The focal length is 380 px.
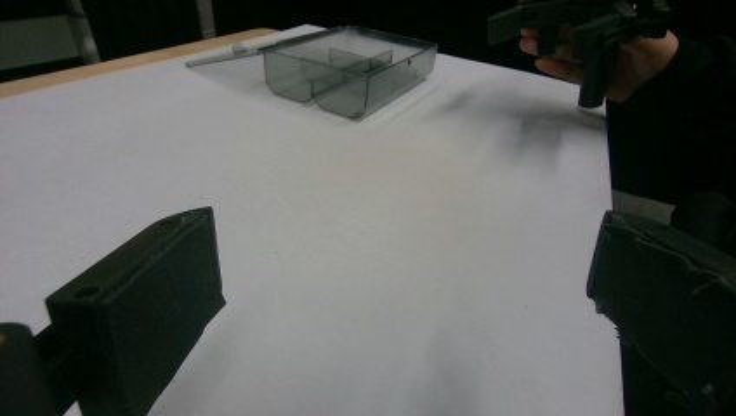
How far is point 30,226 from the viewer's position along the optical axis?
0.212 meters

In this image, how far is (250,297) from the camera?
188 mm

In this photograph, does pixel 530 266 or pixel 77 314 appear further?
pixel 530 266

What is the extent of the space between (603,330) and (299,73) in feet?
1.063

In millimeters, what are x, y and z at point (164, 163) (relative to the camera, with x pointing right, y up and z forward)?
(-151, 33, 277)

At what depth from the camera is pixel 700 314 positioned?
62 millimetres

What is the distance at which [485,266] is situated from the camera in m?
0.223

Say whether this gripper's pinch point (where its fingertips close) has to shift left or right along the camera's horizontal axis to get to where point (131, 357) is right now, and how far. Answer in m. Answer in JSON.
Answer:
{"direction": "left", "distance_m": 0.049}

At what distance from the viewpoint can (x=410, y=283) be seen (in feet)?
0.677

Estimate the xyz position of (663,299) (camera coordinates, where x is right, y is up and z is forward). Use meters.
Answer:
(0.054, -0.017, 0.068)

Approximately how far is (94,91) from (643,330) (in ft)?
1.497

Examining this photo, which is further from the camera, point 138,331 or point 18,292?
point 18,292

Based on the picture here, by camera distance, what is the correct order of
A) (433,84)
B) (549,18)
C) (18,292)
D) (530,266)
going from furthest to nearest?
1. (433,84)
2. (549,18)
3. (530,266)
4. (18,292)

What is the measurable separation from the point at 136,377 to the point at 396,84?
1.254 ft

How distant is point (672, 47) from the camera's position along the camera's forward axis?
0.354 m

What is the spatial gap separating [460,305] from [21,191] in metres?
0.276

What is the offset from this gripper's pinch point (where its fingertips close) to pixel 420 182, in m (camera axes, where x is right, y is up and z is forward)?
(0.031, 0.027, 0.176)

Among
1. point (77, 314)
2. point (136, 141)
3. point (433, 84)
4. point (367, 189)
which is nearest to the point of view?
point (77, 314)

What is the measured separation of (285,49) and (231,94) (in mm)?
77

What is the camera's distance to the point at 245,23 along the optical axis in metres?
1.160

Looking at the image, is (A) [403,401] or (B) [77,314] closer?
(B) [77,314]

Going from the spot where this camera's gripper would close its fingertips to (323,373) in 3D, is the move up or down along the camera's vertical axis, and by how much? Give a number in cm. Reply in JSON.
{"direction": "down", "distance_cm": 6.3}

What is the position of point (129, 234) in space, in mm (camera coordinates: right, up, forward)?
(-137, -15, 214)

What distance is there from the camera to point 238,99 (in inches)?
15.08

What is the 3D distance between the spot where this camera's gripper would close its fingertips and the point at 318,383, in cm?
8.4

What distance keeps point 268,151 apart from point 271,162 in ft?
0.057

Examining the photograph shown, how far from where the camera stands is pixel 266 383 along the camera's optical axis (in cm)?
15.4
